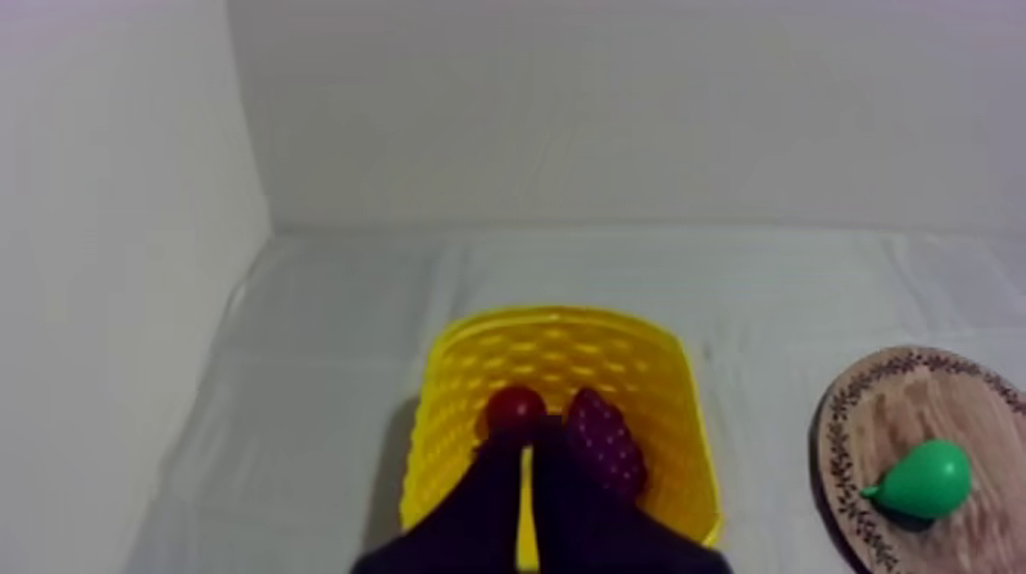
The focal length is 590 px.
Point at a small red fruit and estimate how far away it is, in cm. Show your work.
Position in the image: (515, 409)
Edges: (486, 409), (545, 409)
Size in the image = 545 − 486 = 59 px
Real size ≈ 4.8 cm
Depth = focal length × real size / size in the image = 590 × 4.8 / 59 = 48.0 cm
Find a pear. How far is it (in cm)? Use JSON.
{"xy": [924, 487], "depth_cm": 36.6}
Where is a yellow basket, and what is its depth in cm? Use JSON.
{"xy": [558, 350], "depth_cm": 47.0}
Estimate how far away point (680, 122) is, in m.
0.633
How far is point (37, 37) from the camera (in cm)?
27.9
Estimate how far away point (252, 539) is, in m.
0.417
